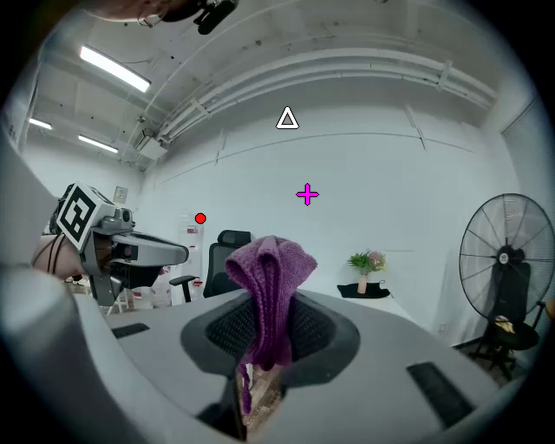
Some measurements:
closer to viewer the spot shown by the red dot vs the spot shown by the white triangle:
the spot shown by the white triangle
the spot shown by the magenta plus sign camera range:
1.2 m
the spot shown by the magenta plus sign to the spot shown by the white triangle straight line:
1.1 m
